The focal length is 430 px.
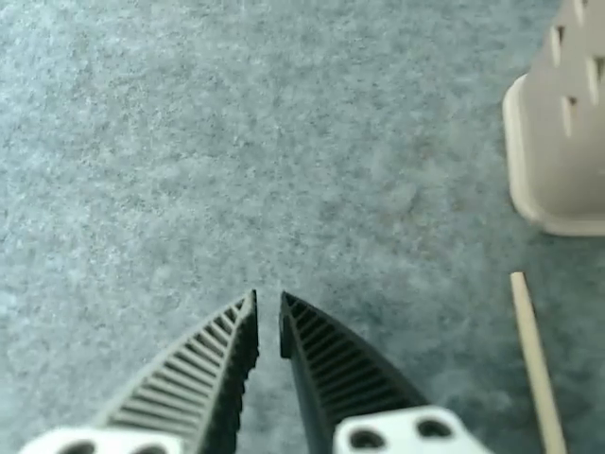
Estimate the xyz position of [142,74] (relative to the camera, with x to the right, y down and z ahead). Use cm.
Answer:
(-7.8, -7.6, 21.0)

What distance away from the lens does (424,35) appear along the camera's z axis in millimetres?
190

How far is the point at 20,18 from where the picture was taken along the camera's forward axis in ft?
0.79

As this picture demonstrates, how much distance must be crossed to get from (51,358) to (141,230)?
0.200ft

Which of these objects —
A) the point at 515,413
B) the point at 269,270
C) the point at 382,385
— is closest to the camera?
the point at 382,385

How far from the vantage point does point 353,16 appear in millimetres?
200

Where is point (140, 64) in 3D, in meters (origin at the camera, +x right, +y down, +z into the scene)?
(-0.080, -0.081, 0.212)

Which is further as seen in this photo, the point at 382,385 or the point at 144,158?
the point at 144,158

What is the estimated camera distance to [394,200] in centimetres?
16.7

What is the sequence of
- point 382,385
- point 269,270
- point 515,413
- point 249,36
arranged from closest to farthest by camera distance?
point 382,385, point 515,413, point 269,270, point 249,36

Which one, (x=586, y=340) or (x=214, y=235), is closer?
(x=586, y=340)

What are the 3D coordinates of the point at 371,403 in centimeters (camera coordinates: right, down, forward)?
(1.4, 3.5, 8.5)

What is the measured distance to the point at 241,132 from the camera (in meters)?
0.19

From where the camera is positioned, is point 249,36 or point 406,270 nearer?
point 406,270

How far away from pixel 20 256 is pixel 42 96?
8.5 cm

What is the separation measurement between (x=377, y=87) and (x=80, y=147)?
0.14m

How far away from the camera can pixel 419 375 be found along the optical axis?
5.74 inches

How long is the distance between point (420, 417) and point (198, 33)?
0.666 ft

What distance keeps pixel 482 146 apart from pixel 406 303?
70mm

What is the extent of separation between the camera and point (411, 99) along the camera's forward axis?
18.0 centimetres

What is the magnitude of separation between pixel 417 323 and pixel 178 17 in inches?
7.42

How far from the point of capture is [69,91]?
21.5cm

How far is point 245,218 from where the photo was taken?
0.577ft
